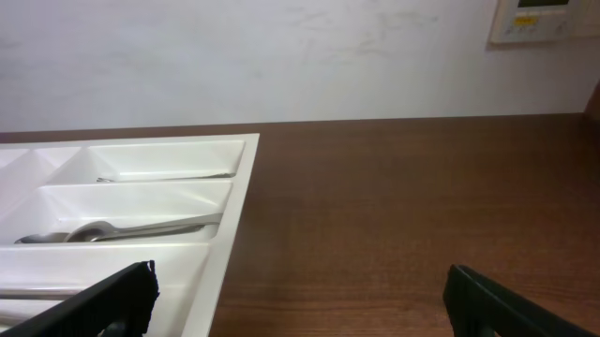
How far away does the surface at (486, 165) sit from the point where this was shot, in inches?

About 17.9 in.

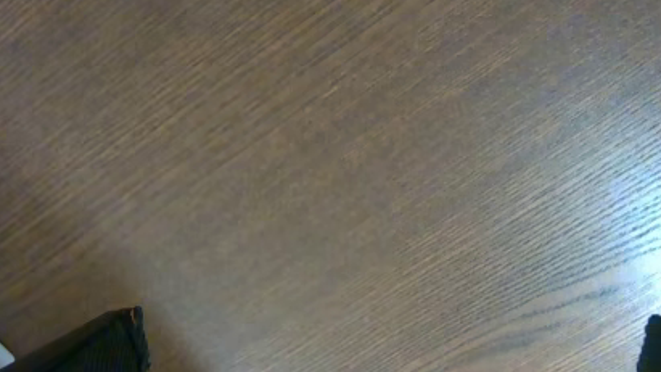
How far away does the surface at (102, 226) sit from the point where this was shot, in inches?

About 10.7 in.

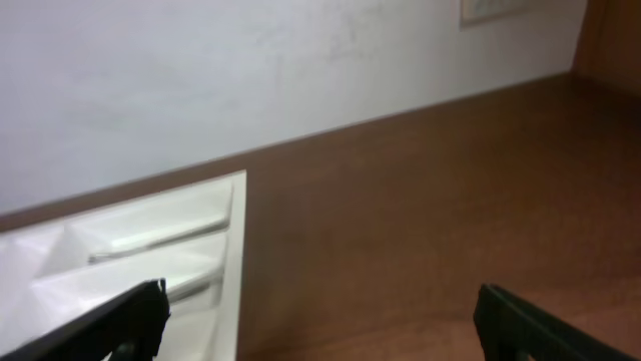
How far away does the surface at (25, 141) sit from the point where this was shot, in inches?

About 22.2 in.

